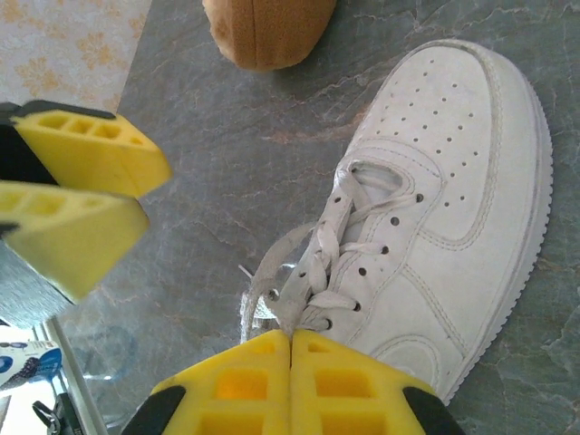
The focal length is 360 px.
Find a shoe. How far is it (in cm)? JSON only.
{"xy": [411, 272], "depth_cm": 14.7}
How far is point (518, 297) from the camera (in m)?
0.169
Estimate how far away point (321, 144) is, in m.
0.271
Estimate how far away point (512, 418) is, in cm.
16.7
